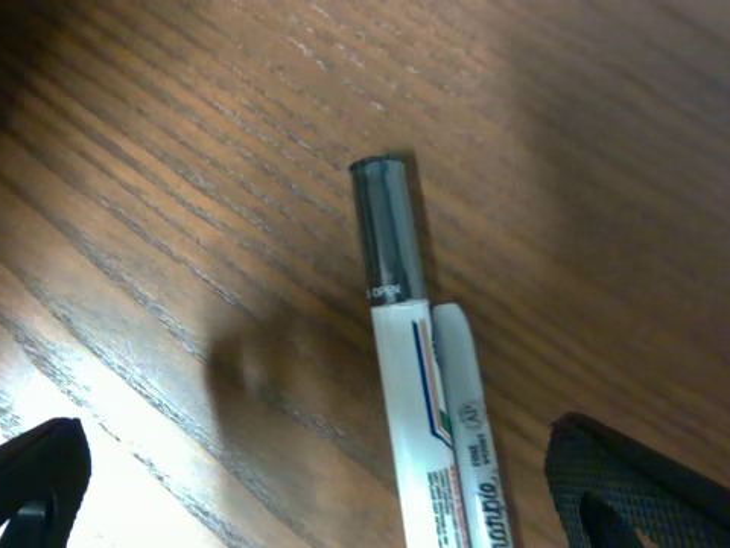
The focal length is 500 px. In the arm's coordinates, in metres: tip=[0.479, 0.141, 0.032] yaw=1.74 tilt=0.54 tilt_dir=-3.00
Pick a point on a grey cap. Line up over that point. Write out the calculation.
Grey cap: pixel (385, 213)
Where the gripper would land: (309, 414)
Error right in the picture ≈ 0.019 m
Error up in the picture ≈ 0.054 m
Picture right, in the arm's axes = (cos(yaw), sin(yaw)) = (cos(1.74), sin(1.74)) = (-0.168, 0.986)
Picture up, in the arm's axes = (-sin(yaw), cos(yaw)) = (-0.986, -0.168)
Move = error right * picture right + error up * picture up = 0.019 * (-0.168, 0.986) + 0.054 * (-0.986, -0.168) = (-0.056, 0.010) m
Target = tip + move = (0.479, 0.141) + (-0.056, 0.010) = (0.423, 0.151) m
Length of the move = sqrt((-0.056)^2 + 0.010^2) = 0.057 m
Lined up before the move (within 0.02 m)? 0.057 >= 0.02, so no
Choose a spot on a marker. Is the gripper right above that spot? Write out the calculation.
Marker: pixel (418, 420)
Where the gripper would land: (309, 414)
Error right in the picture ≈ 0.028 m
Error up in the picture ≈ 0.001 m
Picture right, in the arm's axes = (cos(yaw), sin(yaw)) = (cos(1.74), sin(1.74)) = (-0.168, 0.986)
Picture up, in the arm's axes = (-sin(yaw), cos(yaw)) = (-0.986, -0.168)
Move = error right * picture right + error up * picture up = 0.028 * (-0.168, 0.986) + 0.001 * (-0.986, -0.168) = (-0.006, 0.027) m
Target = tip + move = (0.479, 0.141) + (-0.006, 0.027) = (0.473, 0.168) m
Length of the move = sqrt((-0.006)^2 + 0.027^2) = 0.028 m
Lined up (within 0.02 m)? 0.028 >= 0.02, so no
